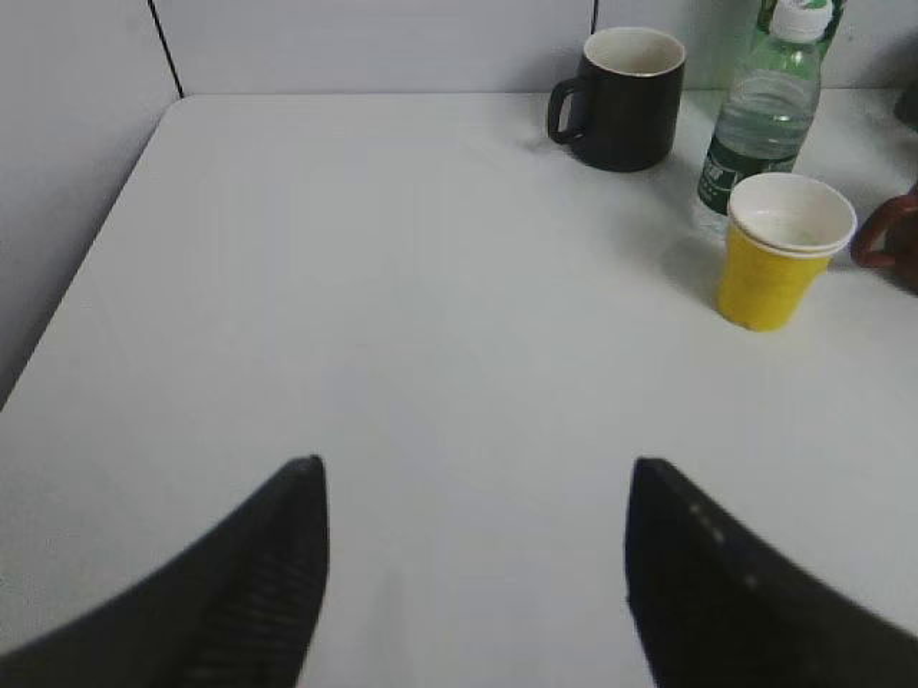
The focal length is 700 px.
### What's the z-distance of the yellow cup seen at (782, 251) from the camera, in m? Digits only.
0.410

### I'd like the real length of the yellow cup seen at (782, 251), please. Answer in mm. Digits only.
97

